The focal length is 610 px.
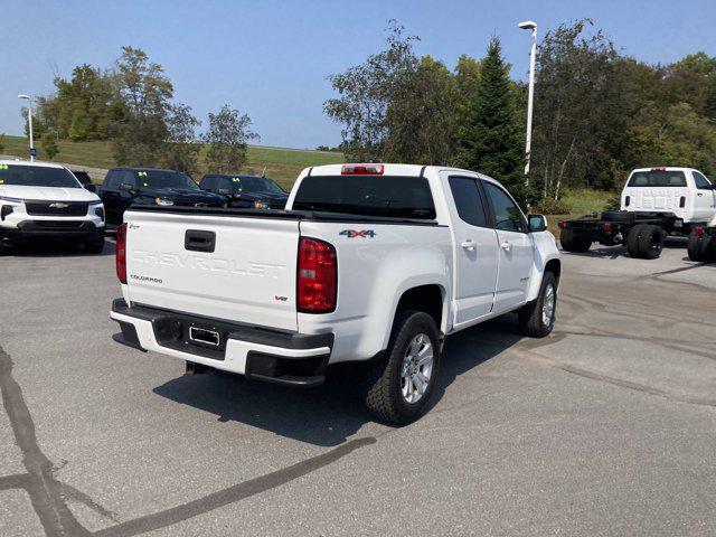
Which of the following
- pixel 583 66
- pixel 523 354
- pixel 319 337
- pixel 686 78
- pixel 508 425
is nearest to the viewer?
pixel 319 337

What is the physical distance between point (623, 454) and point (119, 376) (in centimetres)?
401

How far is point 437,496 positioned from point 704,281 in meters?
10.9

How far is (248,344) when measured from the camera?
3.60 meters

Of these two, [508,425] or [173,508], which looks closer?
[173,508]

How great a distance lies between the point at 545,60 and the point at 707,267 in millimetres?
15669

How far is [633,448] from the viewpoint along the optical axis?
13.5 feet

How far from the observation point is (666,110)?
63.8 m

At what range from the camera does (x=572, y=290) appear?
1070cm

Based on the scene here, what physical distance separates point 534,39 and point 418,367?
1915 cm

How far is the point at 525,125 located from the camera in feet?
92.5

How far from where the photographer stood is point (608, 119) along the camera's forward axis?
28.7m

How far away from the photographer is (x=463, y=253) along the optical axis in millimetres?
5020

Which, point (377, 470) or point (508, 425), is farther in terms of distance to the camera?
point (508, 425)

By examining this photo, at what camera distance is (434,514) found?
323 centimetres

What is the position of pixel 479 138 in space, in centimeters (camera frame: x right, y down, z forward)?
(443, -475, 2238)

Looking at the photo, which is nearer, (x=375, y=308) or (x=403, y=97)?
(x=375, y=308)

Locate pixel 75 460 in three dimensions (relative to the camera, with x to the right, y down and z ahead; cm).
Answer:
(-171, 116, 371)

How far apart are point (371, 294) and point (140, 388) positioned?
7.56ft

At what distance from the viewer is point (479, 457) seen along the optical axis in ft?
12.9

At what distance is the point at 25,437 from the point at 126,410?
709mm

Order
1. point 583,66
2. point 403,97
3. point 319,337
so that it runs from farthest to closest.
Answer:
point 583,66, point 403,97, point 319,337

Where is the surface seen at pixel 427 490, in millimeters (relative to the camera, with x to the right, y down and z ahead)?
(395, 1256, 3471)
